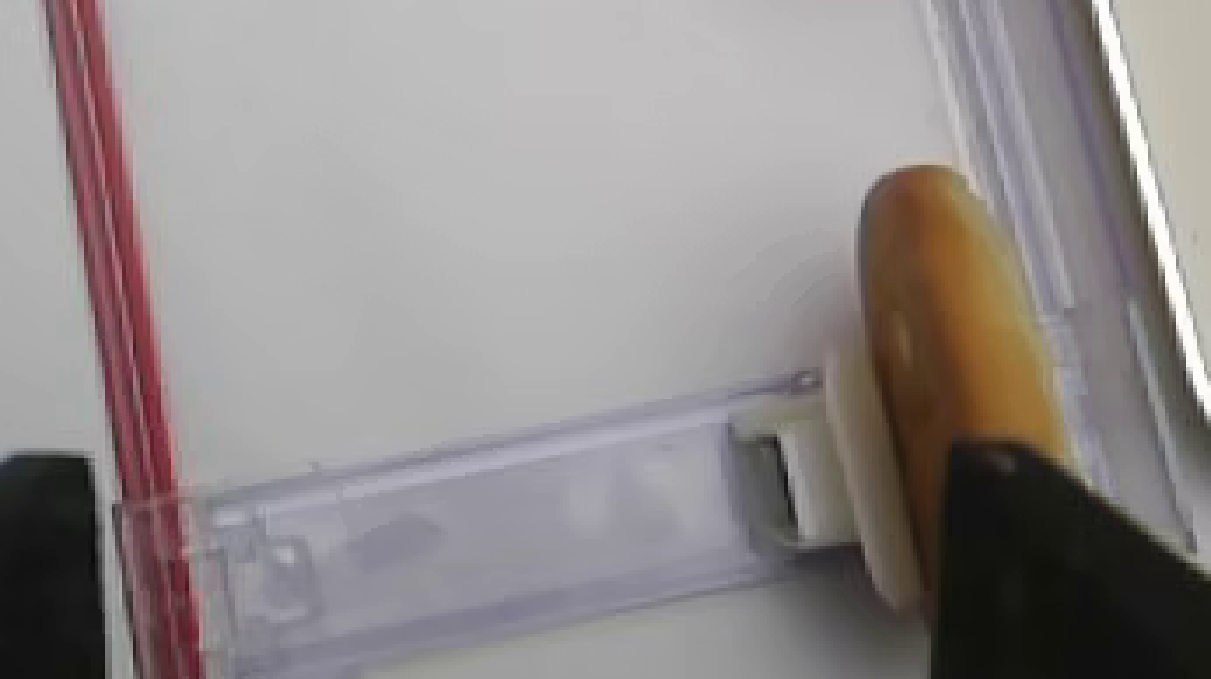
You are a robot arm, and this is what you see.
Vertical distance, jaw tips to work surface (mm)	194
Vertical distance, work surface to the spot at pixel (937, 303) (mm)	79
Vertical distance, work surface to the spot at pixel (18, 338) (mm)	0
